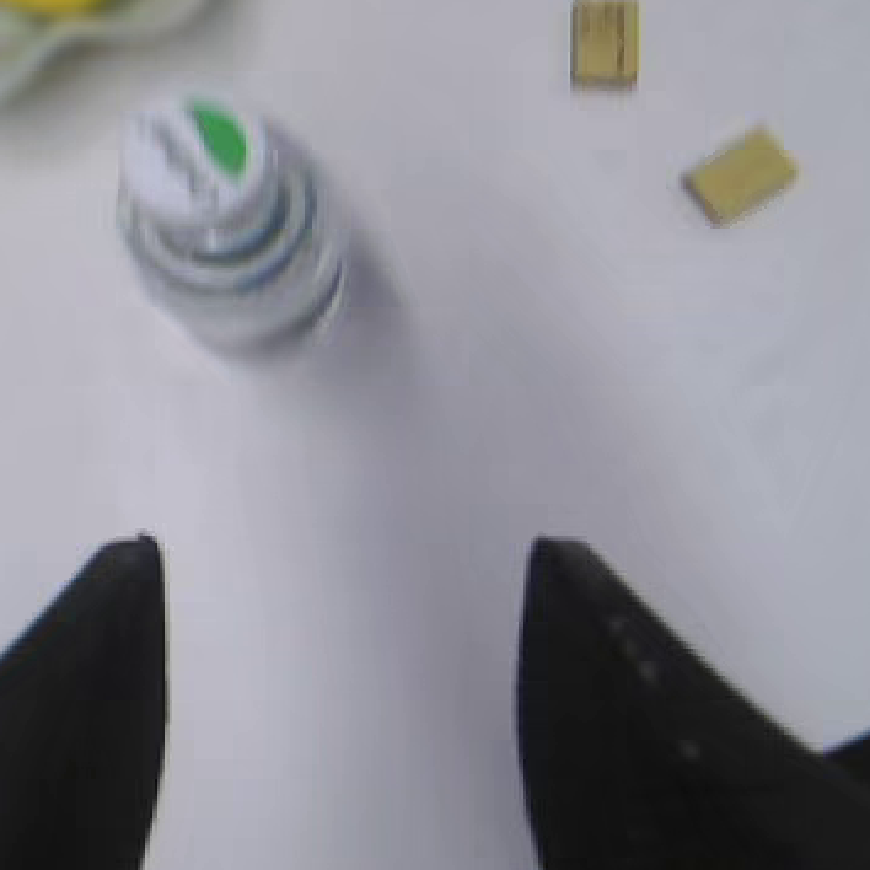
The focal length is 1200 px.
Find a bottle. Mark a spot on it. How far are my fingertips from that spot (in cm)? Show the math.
Where the fingertips would meet: pixel (340, 659), depth ≈ 12.0 cm
Bottle: pixel (227, 222), depth ≈ 24.3 cm
Ahead = object depth − fingertip depth = 24.3 − 12.0 = 12.3 cm
Right of the fingertips ≈ -2.0 cm
Down from the fingertips ≈ -5.2 cm
Straight-line distance = √(ahead² + right² + down²) = √(12.3² + (-2.0)² + (-5.2)²) = 13.5 cm
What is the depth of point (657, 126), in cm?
41.4
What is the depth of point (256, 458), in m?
0.401
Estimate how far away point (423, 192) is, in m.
0.413
